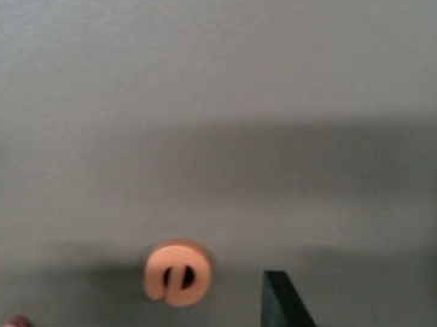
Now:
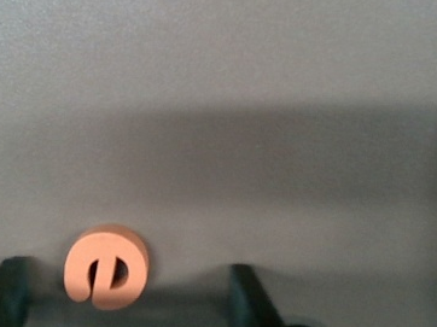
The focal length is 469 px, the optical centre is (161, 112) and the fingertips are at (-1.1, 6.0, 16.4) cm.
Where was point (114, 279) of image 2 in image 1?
[184, 282]
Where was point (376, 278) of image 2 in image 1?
[390, 275]
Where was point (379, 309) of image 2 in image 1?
[393, 302]
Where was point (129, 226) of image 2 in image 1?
[194, 238]
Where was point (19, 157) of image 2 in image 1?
[102, 176]
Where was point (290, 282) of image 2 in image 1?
[321, 280]
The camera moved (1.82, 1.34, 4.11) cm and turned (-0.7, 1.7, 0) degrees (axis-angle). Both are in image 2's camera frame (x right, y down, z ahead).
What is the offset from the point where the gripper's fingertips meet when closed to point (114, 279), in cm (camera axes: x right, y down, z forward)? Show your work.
In image 1: (184, 282)
Lens distortion: small
With the camera's turn undone = (184, 282) rotated by (0.7, -1.7, 0) degrees = (170, 275)
Shift in x = 170 - 114 = 56 px
Pixels from centre = 170 - 161 = 9 px
Depth = (focal length × move right - pixels from centre × move ahead) / shift = (469 × 1.82 - 9 × 4.11) / 56 = (853.58 - 36.99) / 56 = 816.59 / 56 = 14.6 cm
Right of the camera = (x - centre x) × depth / focal length = (114 - 161) × 14.6 / 469 = -1.5 cm
Down from the camera = (y - centre y) × depth / focal length = (279 - 112) × 14.6 / 469 = 5.2 cm
Offset = (right, down, depth) - fingertips = (-1.5, 5.2, 14.6) - (-1.1, 6.0, 16.4) = (-0.4, -0.8, -1.8) cm
Would closing now pinch that exact spot? yes
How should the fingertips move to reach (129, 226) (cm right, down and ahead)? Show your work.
In image 1: (194, 238)
Lens distortion: small
With the camera's turn undone = (194, 238) rotated by (0.7, -1.7, 0) degrees = (180, 232)
Shift in x = 180 - 129 = 51 px
Pixels from centre = 180 - 161 = 19 px
Depth = (focal length × move right - pixels from centre × move ahead) / shift = (469 × 1.82 - 19 × 4.11) / 51 = (853.58 - 78.09) / 51 = 775.49 / 51 = 15.2 cm
Right of the camera = (x - centre x) × depth / focal length = (129 - 161) × 15.2 / 469 = -1.0 cm
Down from the camera = (y - centre y) × depth / focal length = (226 - 112) × 15.2 / 469 = 3.7 cm
Offset = (right, down, depth) - fingertips = (-1.0, 3.7, 15.2) - (-1.1, 6.0, 16.4) = (0.1, -2.3, -1.2) cm
Would closing now pinch that exact spot? no
